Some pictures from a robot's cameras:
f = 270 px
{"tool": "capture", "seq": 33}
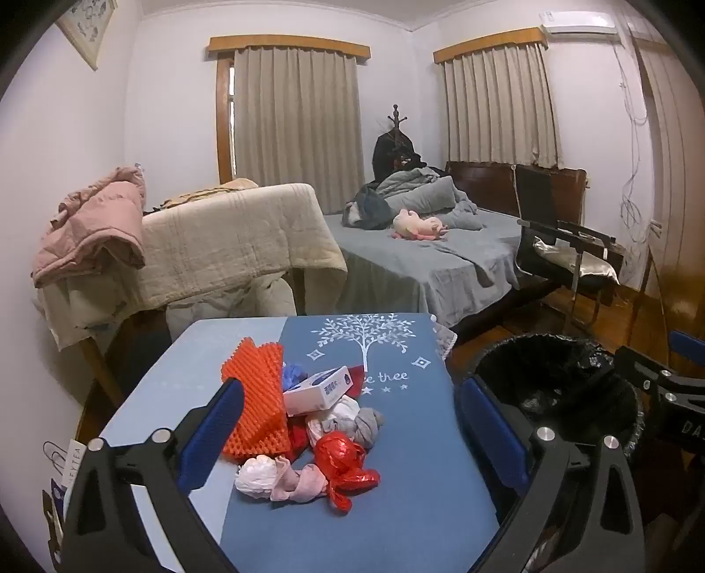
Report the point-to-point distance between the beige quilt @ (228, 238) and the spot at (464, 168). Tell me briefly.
About 2.899 meters.
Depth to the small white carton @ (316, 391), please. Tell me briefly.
Maybe 0.290 meters.
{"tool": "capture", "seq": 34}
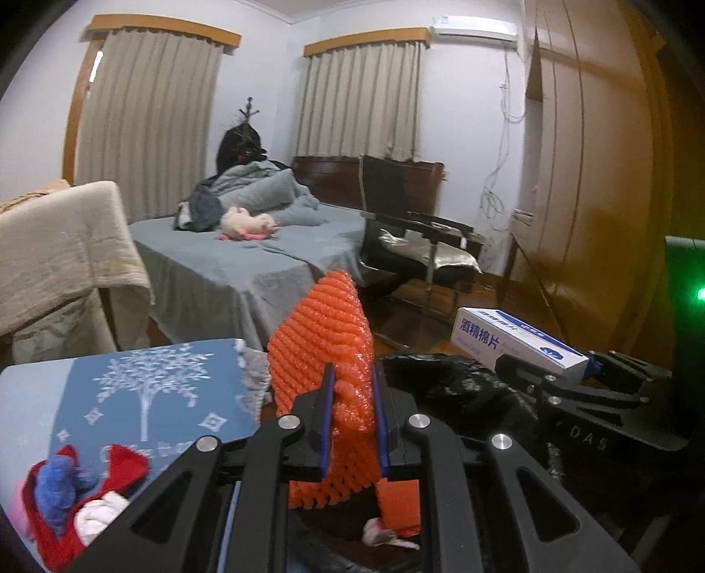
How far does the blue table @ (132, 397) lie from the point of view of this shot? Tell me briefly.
The blue table @ (132, 397) sits about 0.259 meters away.
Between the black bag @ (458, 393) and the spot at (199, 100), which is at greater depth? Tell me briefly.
the spot at (199, 100)
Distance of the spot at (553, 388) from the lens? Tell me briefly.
Depth: 0.104 meters.
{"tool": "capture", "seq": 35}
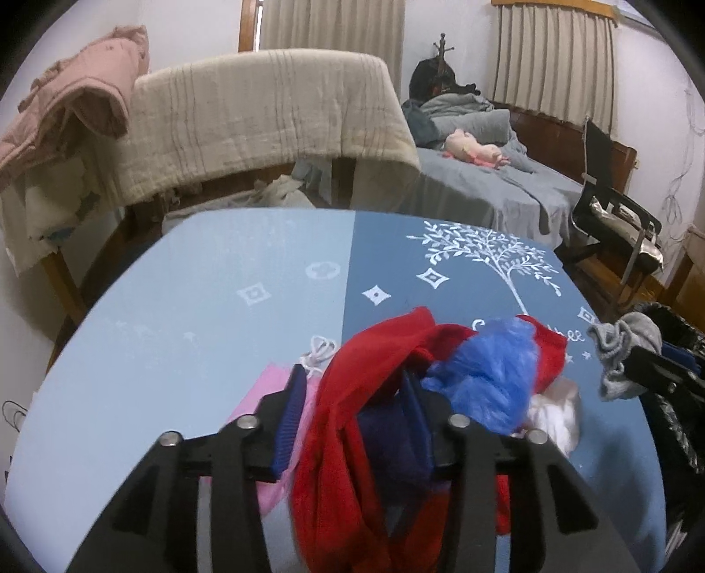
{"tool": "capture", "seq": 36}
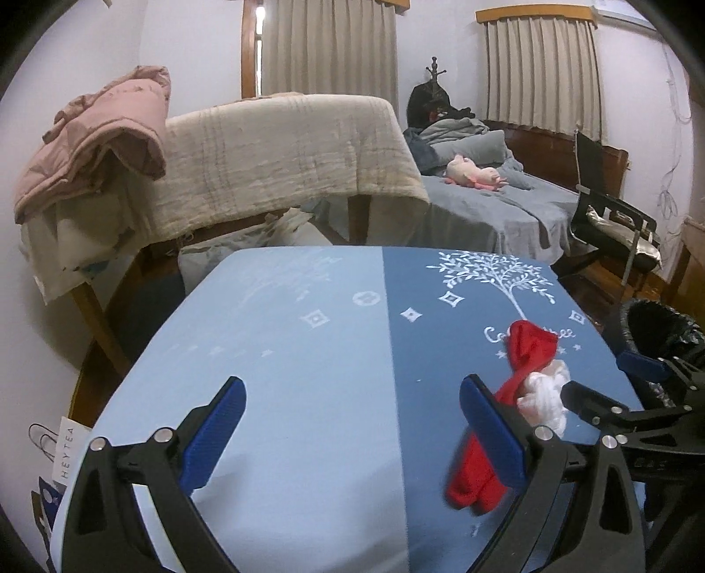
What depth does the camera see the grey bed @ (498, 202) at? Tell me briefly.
Looks like 0.909 meters.
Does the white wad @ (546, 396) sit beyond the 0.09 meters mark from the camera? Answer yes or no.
Yes
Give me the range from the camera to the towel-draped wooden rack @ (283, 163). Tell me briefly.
0.536 meters from the camera.
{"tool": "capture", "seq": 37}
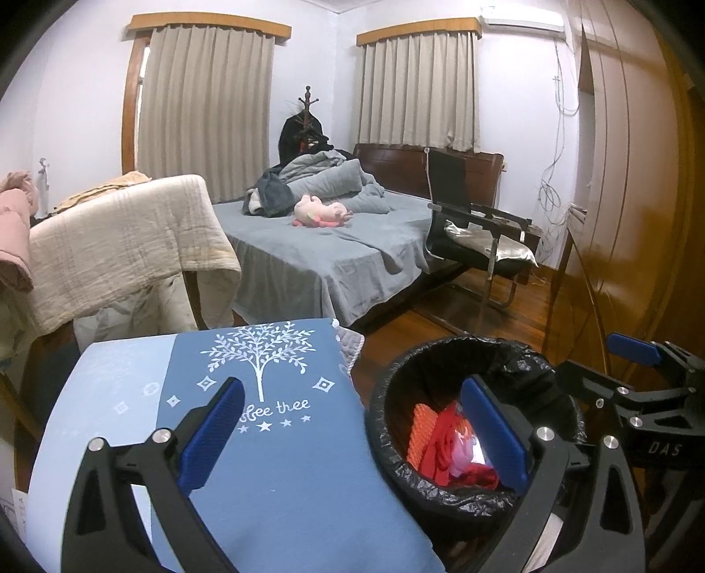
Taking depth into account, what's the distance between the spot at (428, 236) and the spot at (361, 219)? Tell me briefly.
0.384 meters
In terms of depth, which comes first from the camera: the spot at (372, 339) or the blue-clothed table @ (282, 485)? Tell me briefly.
The blue-clothed table @ (282, 485) is nearer.
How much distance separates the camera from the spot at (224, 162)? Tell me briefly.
2.241 meters from the camera.
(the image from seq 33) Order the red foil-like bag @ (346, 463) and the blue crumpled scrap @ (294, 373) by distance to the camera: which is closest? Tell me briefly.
That's the red foil-like bag.
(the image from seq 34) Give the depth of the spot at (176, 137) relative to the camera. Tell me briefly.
The camera is 1.867 meters from the spot at (176, 137).
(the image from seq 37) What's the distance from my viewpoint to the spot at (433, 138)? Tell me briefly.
Its depth is about 2.235 meters.
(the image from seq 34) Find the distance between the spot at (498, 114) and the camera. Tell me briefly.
Its depth is about 1.749 meters.
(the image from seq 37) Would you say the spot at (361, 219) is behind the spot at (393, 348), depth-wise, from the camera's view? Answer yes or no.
Yes
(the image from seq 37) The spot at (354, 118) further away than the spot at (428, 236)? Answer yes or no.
Yes
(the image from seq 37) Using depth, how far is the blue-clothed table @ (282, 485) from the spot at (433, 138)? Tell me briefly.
approx 2.822 meters
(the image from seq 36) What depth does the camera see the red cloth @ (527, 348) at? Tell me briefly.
It's 0.223 meters away.
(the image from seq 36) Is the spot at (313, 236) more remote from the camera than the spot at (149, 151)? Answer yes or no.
Yes
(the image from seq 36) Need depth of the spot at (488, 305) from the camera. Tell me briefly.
Approximately 0.306 meters.
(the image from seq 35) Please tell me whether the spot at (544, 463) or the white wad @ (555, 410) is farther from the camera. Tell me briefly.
Looks like the white wad @ (555, 410).
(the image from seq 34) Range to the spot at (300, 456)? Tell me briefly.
Depth: 0.066 meters.
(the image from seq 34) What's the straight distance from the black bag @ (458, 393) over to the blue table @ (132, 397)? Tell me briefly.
Close to 0.464 meters.
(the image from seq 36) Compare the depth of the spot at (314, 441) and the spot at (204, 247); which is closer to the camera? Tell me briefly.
The spot at (314, 441) is the nearer one.
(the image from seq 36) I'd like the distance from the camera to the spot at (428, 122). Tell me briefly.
It's roughly 2.430 meters from the lens.
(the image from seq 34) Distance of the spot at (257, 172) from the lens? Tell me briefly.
The depth is 1.509 meters.
